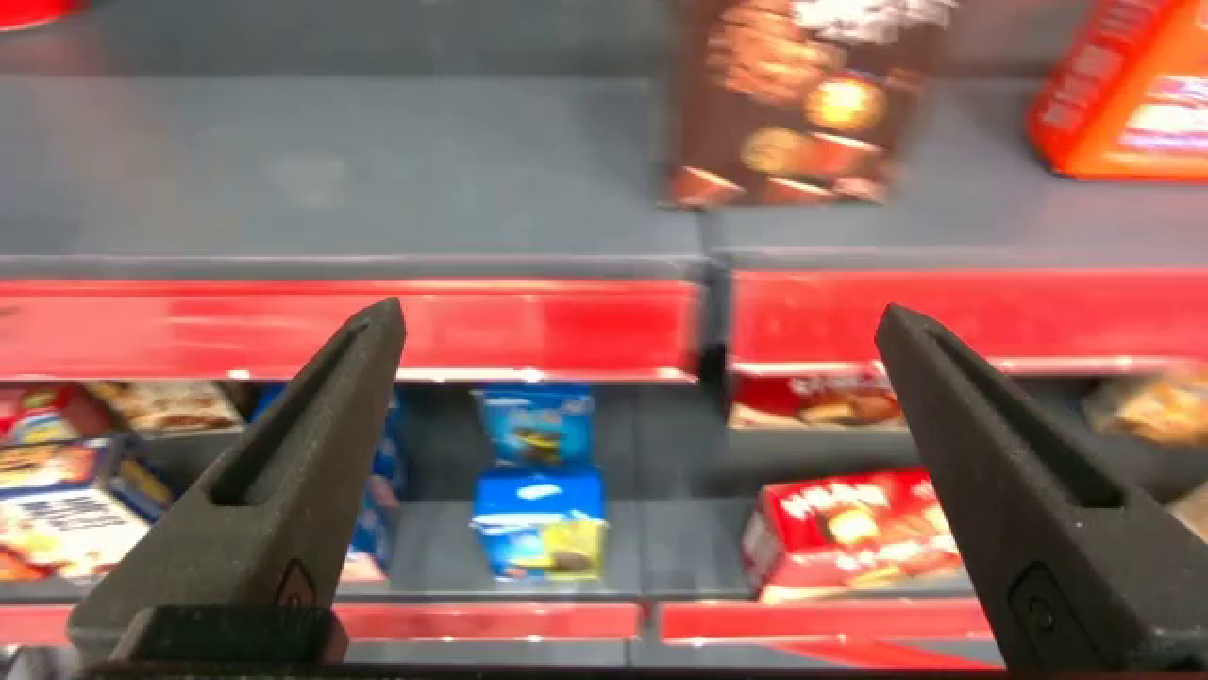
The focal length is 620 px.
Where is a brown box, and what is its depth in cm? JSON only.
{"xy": [799, 68], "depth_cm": 20.5}
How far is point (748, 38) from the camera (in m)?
0.197
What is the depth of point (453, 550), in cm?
55.6
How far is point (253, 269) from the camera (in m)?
0.233
